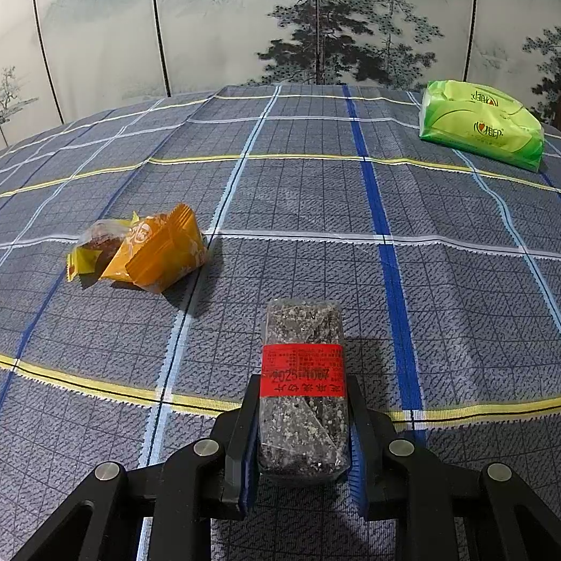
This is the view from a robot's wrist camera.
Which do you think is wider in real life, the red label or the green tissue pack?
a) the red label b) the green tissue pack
b
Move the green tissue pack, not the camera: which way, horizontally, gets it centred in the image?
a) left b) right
a
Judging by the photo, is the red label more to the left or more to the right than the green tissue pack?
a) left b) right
a
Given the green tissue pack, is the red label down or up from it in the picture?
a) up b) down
b
